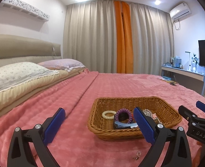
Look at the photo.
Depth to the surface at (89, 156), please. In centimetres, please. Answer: About 14.4 centimetres.
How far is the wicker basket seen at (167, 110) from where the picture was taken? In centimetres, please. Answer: About 23.8 centimetres.
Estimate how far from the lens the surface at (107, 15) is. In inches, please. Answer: About 66.0 inches.
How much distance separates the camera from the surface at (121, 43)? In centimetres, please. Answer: About 186.1 centimetres.
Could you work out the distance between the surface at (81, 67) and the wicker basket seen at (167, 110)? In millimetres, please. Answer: About 1195 millimetres.
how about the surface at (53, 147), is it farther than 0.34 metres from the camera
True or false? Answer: False.
